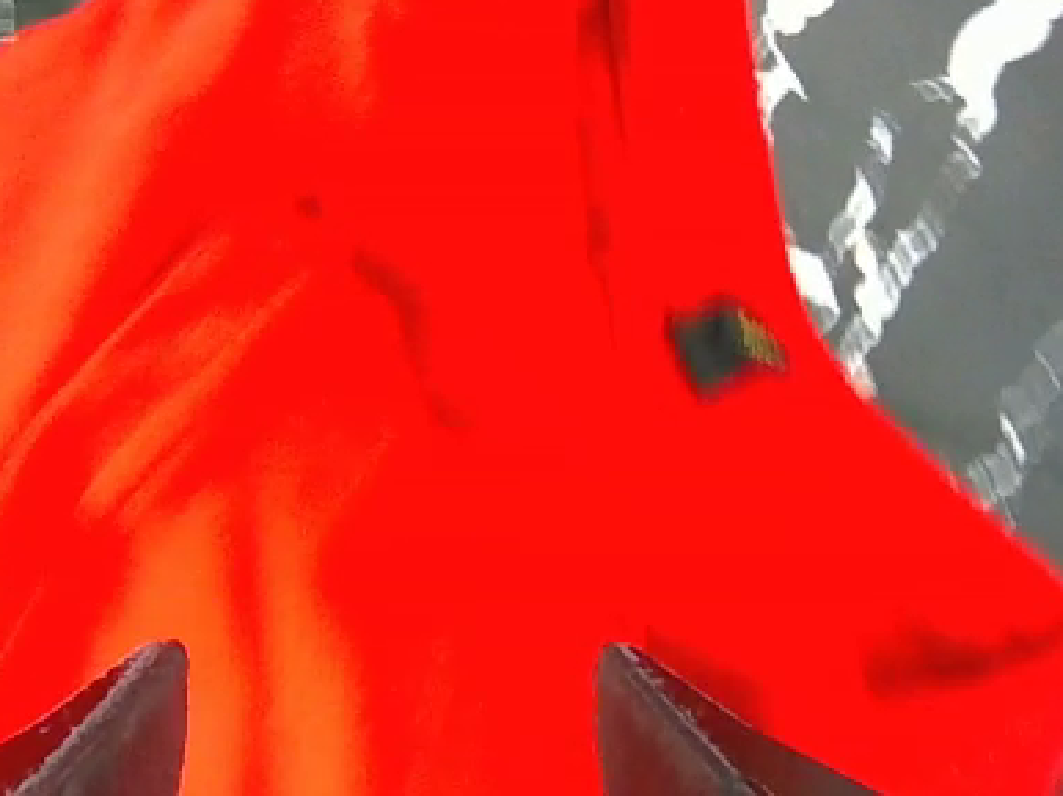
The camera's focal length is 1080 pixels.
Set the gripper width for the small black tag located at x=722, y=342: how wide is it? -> 0.6 in.
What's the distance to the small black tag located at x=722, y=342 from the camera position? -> 7.6 in.
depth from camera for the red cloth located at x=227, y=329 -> 7.5 in.
